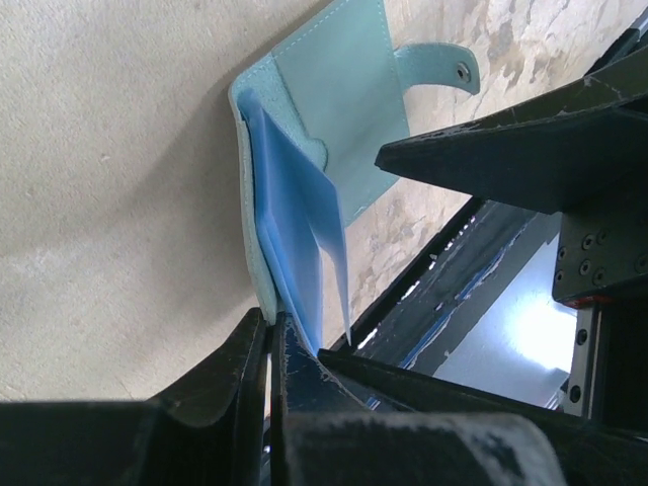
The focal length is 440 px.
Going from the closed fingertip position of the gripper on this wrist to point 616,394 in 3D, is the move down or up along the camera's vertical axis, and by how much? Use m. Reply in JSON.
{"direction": "down", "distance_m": 0.023}

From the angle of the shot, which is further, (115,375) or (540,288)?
(540,288)

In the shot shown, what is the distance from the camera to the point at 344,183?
220mm

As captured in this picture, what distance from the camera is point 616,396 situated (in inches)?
5.68

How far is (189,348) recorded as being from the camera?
20.7cm

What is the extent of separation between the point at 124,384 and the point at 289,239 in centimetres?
11.6

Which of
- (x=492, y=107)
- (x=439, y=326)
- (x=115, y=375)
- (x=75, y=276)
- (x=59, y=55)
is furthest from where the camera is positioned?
(x=439, y=326)

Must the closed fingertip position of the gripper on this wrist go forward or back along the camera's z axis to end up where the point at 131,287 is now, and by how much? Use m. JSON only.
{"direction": "forward", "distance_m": 0.027}

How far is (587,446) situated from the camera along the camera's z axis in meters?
0.094

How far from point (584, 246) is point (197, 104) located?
151 millimetres

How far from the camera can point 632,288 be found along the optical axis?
139mm

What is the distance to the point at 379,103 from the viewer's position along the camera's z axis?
0.214m

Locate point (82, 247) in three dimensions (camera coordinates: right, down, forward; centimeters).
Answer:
(-9.0, 0.2, 15.5)

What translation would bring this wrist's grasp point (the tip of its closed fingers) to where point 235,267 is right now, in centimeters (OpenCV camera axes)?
(-2.5, -1.4, 5.8)

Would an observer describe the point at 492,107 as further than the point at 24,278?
Yes

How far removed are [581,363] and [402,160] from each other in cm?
9.5

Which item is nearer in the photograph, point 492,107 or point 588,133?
point 588,133

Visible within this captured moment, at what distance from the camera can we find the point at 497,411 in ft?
0.356

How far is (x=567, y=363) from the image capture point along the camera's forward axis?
670mm

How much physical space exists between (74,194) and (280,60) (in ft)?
0.303

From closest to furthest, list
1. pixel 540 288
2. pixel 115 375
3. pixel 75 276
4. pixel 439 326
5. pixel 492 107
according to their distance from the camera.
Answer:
pixel 75 276, pixel 115 375, pixel 492 107, pixel 439 326, pixel 540 288

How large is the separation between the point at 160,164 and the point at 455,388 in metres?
0.127

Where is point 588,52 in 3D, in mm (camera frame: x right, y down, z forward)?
(198, -144, 339)

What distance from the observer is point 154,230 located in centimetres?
17.1

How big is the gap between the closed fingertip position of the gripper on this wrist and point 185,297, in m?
0.065

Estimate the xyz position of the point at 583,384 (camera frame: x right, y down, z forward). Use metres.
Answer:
(0.086, 0.047, 0.148)

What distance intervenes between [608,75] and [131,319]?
0.191 meters
